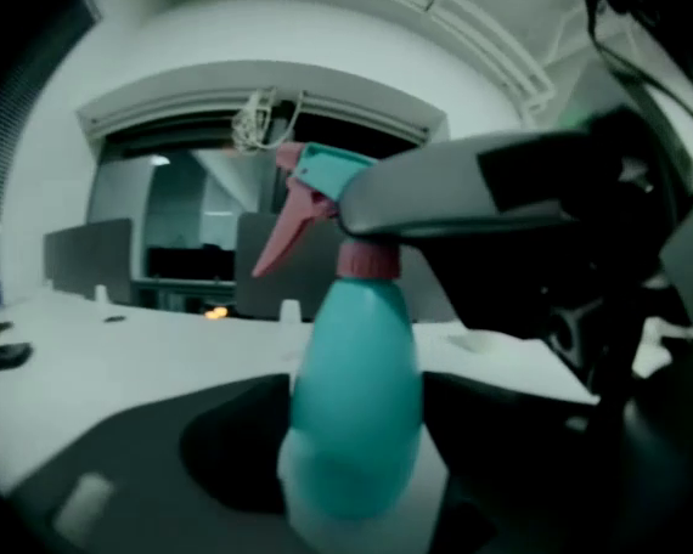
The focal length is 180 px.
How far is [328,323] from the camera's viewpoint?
9.3 centimetres

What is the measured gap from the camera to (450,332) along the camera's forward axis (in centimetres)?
40.8

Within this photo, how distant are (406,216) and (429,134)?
1.17 meters

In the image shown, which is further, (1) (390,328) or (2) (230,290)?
(2) (230,290)

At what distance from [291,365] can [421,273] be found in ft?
1.24

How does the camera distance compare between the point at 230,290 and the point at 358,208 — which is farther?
the point at 230,290

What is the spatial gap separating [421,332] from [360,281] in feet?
1.23

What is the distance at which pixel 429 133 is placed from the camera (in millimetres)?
827

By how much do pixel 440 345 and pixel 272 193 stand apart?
32.40 inches

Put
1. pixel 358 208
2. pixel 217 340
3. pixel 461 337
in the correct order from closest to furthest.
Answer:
pixel 358 208 < pixel 217 340 < pixel 461 337

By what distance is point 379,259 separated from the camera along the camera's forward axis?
3.65 inches

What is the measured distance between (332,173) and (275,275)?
13.06 inches

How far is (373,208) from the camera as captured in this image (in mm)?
76

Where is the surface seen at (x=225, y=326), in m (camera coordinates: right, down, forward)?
(-0.258, 0.102, 0.344)

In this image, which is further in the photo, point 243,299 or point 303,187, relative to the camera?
point 243,299

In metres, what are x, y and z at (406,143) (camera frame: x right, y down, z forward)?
(0.335, -0.770, 0.895)

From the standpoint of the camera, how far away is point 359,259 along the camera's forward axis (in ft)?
0.31

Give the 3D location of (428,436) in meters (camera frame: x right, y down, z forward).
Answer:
(0.068, 0.134, 0.114)

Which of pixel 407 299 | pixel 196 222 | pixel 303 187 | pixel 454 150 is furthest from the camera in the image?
pixel 196 222

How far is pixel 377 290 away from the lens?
0.09 m

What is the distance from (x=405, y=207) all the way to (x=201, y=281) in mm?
1495

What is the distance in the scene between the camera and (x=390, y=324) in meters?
0.09

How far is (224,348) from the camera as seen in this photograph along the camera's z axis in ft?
0.82
